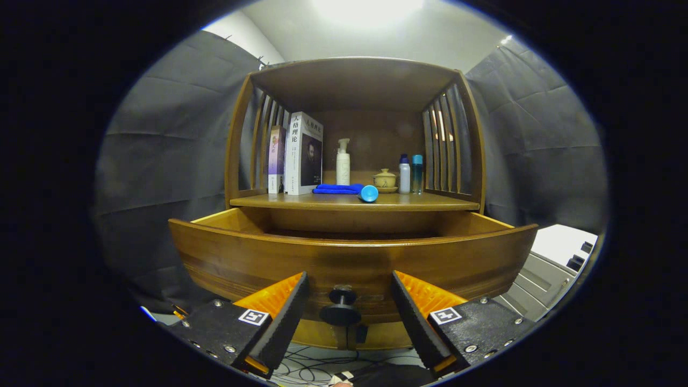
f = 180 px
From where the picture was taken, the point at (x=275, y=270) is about 14.1 cm away.
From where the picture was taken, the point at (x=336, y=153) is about 64.1 cm away.
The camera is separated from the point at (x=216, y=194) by 80.0 cm.
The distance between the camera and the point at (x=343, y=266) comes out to 13.8 cm.
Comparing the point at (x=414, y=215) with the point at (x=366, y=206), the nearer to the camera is the point at (x=366, y=206).
